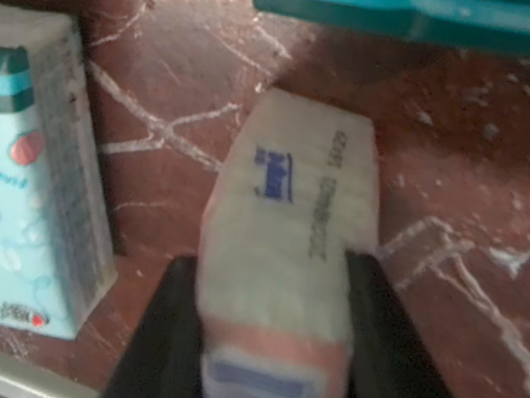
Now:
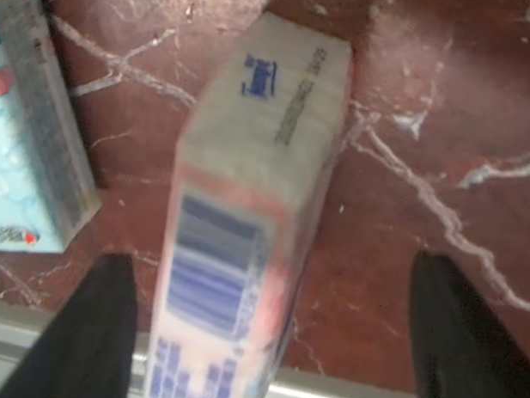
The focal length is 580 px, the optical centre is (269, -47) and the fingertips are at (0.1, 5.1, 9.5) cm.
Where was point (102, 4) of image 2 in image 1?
[153, 60]
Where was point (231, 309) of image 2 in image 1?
out of view
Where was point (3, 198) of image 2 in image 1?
[12, 273]
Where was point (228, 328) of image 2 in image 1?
out of view
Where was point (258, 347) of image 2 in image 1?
out of view
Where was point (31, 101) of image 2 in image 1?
[58, 168]
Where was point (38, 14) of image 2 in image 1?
[76, 63]
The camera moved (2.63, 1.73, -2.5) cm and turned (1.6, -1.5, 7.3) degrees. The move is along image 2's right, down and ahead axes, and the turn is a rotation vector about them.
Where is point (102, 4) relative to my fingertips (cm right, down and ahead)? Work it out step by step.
Same point in image 1: (153, 60)
Lens distortion: small
Without the rotation = (153, 60) rotated by (-1.6, 1.5, -7.3) degrees = (184, 89)
Parallax in y = 89 - 4 = 85 px
Pixels from centre = 89 - (-47) = 136 px
Depth = (focal length * move down - pixels from centre * move ahead) / parallax = (580 * 1.73 - 136 * (-2.5)) / 85 = (1003.4 - (-340)) / 85 = 1343.4 / 85 = 15.8 cm
Right of the camera = (x - centre x) * depth / focal length = (102 - 269) * 15.8 / 580 = -4.5 cm
Down from the camera = (y - centre y) * depth / focal length = (4 - (-47)) * 15.8 / 580 = 1.4 cm
Offset = (right, down, depth) - fingertips = (-4.5, 1.4, 15.8) - (0.1, 5.1, 9.5) = (-4.6, -3.7, 6.3) cm
Between the fingers? no
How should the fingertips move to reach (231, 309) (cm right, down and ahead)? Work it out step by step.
Same point in image 1: out of view, so can't triangulate
Depth ~ 11.0 cm
Right of the camera ~ -0.7 cm
Down from the camera ~ 6.3 cm
Offset = (right, down, depth) - fingertips = (-0.7, 6.3, 11.0) - (0.1, 5.1, 9.5) = (-0.8, 1.2, 1.5) cm
Between the fingers? maybe
